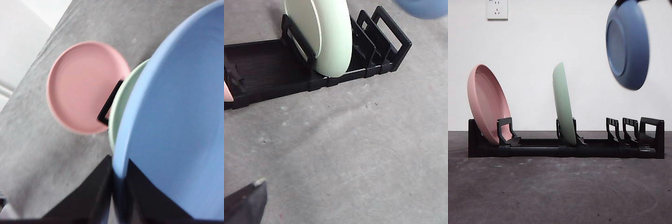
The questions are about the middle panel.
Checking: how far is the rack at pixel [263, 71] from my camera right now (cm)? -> 51.4cm.
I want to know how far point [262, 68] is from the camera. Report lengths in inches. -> 20.4in.
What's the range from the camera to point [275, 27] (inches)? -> 23.6in.
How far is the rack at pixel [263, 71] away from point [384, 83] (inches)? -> 9.3in.
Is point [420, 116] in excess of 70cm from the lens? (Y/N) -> N.
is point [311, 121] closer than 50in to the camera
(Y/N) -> Y.
